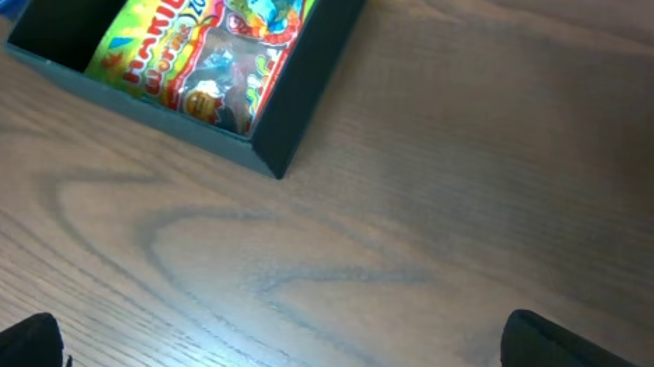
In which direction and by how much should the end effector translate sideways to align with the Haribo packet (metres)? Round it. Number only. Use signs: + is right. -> -0.06
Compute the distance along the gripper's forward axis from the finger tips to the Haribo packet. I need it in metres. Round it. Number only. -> 0.29
